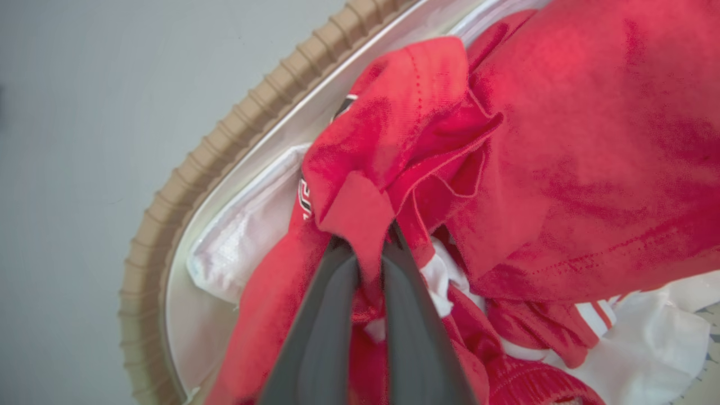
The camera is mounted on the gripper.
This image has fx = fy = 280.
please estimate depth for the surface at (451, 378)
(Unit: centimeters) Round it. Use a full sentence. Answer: Measured from the camera, the surface at (451, 378) is 5 cm away.
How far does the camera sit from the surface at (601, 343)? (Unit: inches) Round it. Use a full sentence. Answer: In camera coordinates, the surface at (601, 343) has a depth of 6 in.
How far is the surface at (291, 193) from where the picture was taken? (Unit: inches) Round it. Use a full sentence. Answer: Measured from the camera, the surface at (291, 193) is 5 in away.
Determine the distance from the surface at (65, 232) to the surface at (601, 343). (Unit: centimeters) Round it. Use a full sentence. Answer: The distance from the surface at (65, 232) to the surface at (601, 343) is 43 cm.
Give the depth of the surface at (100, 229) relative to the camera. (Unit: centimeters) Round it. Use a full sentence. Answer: The z-distance from the camera to the surface at (100, 229) is 24 cm.
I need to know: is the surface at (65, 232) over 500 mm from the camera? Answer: nope
